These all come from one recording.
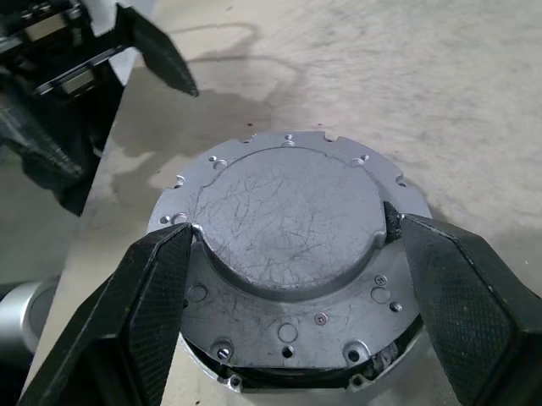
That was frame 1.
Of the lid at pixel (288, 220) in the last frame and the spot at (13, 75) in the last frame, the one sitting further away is the spot at (13, 75) in the last frame.
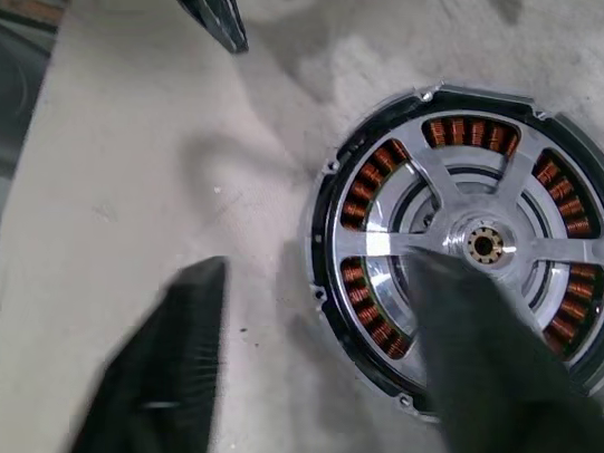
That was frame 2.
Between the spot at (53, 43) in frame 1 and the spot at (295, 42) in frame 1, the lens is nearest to the spot at (53, 43) in frame 1.
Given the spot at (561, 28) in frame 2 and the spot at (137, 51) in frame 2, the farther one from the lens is the spot at (561, 28) in frame 2.
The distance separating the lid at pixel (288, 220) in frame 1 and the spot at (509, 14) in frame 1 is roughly 23.9 cm.
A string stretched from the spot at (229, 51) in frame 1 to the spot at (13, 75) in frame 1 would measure 16.4 cm.
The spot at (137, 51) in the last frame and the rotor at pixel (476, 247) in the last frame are 12.1 cm apart.
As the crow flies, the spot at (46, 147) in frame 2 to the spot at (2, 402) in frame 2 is 7.7 cm.
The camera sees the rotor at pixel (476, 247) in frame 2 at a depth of 12.8 cm.
